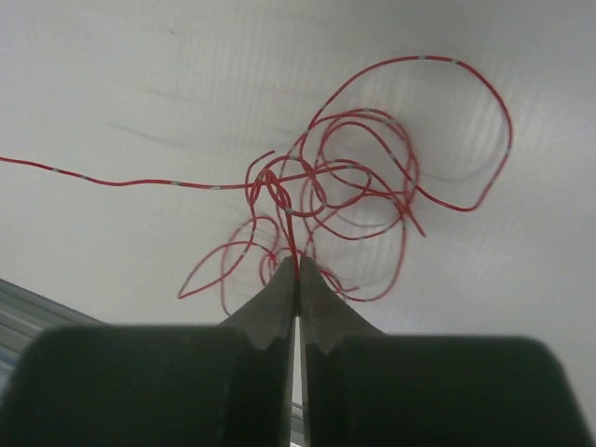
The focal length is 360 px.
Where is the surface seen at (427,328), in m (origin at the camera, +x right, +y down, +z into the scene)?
(0.074, 0.058, 0.209)

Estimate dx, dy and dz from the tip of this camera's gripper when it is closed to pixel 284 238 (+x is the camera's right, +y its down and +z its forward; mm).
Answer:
(-7, -11, 69)

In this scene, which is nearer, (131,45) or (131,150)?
(131,45)

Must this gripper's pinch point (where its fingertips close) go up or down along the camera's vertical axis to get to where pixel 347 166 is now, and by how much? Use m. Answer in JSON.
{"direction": "up", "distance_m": 0.050}

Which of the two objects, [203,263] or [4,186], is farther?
[4,186]

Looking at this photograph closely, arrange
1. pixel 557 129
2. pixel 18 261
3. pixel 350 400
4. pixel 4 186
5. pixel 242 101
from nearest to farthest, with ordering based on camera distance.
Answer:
pixel 350 400 → pixel 557 129 → pixel 242 101 → pixel 4 186 → pixel 18 261

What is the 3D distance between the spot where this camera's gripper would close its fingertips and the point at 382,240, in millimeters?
70

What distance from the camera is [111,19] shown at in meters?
0.21

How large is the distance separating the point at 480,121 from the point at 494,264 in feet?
0.24

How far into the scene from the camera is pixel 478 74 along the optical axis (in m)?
0.16

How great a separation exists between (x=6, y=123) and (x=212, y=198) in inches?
6.66

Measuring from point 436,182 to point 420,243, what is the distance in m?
0.03

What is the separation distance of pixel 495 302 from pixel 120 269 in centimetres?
25.2

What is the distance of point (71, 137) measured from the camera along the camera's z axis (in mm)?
244

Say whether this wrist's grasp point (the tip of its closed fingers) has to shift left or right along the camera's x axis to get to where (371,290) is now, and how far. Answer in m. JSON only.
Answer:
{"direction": "right", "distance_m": 0.043}

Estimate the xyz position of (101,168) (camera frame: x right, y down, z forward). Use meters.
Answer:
(-0.134, -0.041, 0.244)

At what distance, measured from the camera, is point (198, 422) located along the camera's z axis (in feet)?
0.09

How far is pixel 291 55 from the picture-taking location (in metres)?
0.18

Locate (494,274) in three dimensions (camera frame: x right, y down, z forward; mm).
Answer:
(101, 24, 187)

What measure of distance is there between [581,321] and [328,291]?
15.6 centimetres

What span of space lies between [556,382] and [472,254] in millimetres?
171

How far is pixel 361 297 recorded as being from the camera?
0.707ft

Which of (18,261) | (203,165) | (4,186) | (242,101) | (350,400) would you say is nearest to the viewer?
(350,400)

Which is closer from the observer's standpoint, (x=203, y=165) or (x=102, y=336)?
(x=102, y=336)

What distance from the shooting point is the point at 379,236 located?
199 millimetres

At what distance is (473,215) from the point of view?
0.593 feet

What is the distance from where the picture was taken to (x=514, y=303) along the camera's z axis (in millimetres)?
188
